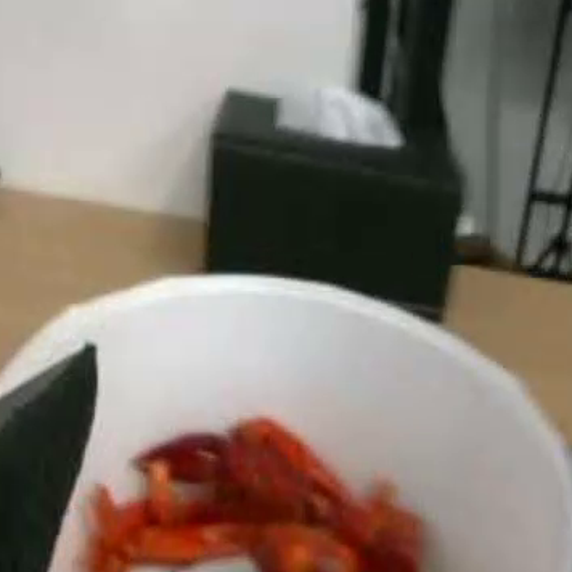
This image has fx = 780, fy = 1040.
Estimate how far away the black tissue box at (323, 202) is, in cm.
59.2
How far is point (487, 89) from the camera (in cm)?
275.1
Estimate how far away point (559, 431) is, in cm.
53.8
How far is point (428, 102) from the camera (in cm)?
83.2
